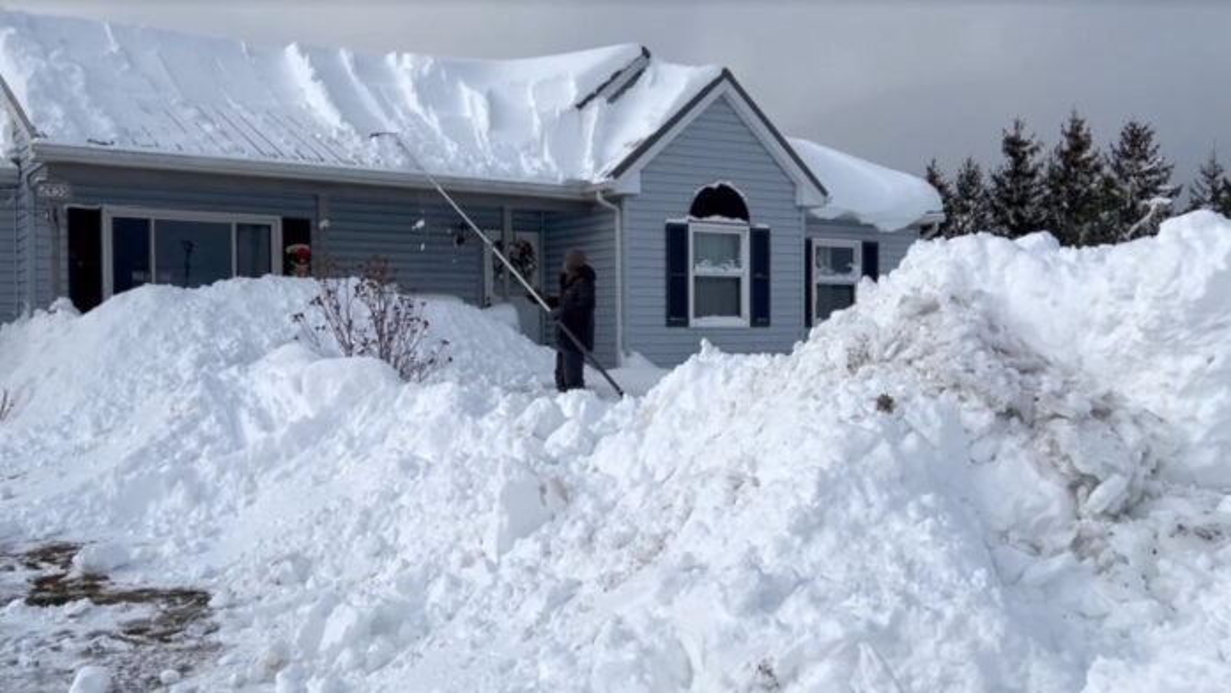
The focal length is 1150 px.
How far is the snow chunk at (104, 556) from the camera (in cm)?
660.5
